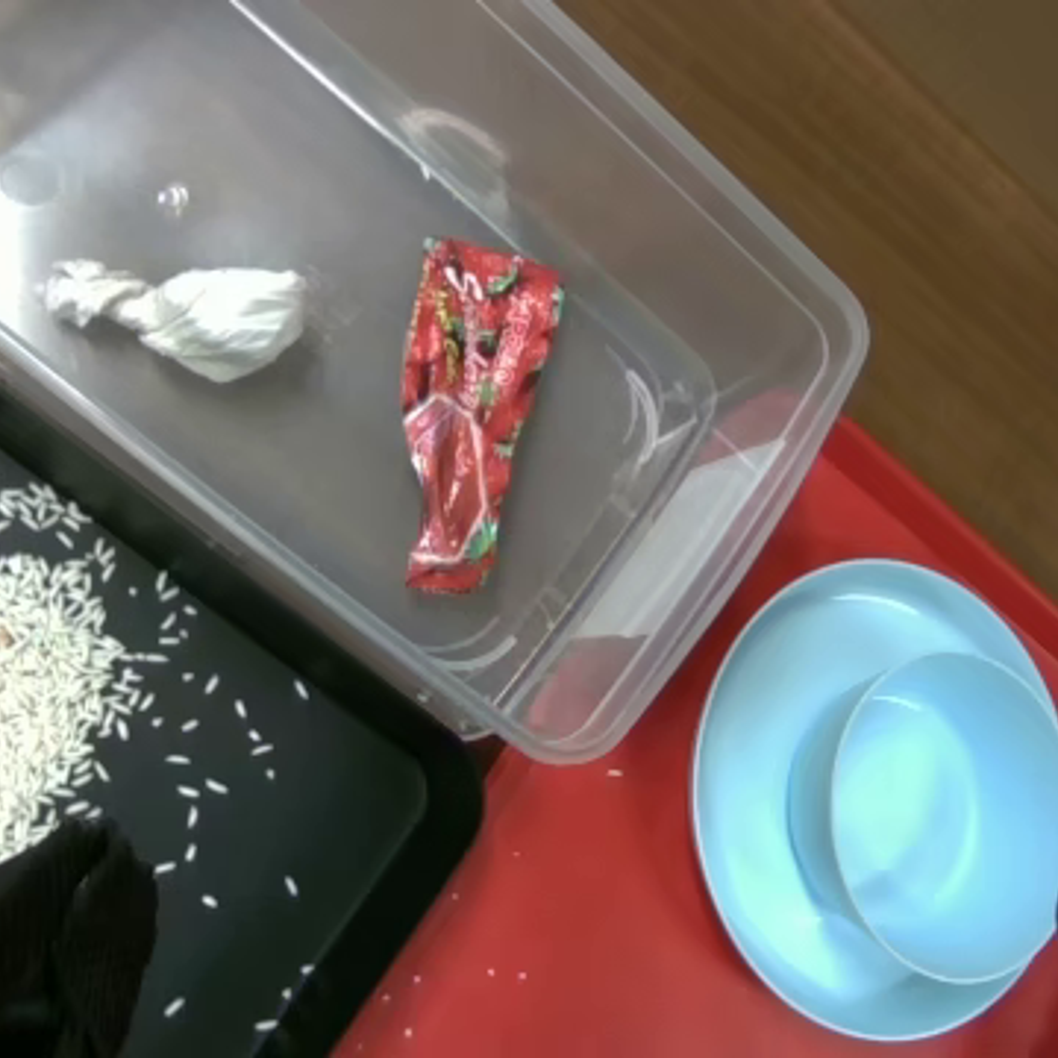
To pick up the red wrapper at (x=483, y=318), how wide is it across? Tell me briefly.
The red wrapper at (x=483, y=318) measures 4.3 cm across.
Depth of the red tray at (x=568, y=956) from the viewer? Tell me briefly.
The camera sees the red tray at (x=568, y=956) at a depth of 33.6 cm.
